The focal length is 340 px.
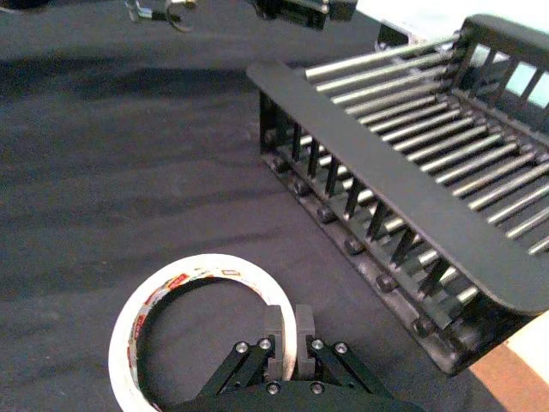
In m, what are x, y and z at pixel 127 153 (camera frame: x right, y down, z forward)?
(-0.139, -0.054, 0.314)

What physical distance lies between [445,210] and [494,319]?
0.050m

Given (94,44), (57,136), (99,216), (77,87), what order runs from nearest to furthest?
(99,216), (57,136), (77,87), (94,44)

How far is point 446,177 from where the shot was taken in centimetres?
27.2

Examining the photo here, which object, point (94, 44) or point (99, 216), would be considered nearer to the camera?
point (99, 216)

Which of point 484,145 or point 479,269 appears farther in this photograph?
point 484,145

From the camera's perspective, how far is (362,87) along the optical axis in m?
0.310

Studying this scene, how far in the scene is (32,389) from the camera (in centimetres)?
17.5

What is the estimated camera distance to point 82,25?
54.4 centimetres

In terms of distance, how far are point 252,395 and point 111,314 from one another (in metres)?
0.128

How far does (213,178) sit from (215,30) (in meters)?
0.356

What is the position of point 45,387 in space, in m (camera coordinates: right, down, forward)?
(-0.121, 0.092, 0.175)

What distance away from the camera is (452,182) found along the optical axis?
28.4cm

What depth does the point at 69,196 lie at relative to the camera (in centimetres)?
27.3

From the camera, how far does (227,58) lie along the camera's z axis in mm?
459

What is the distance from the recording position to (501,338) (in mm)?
142

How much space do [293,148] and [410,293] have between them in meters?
0.139

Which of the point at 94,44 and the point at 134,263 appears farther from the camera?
the point at 94,44

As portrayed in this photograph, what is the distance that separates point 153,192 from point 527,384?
0.874 ft

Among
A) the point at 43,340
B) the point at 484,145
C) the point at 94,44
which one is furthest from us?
the point at 94,44

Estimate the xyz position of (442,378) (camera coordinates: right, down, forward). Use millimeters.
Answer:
(89, 90, 180)

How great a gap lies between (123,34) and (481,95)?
505mm

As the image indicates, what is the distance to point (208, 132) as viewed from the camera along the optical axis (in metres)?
0.337
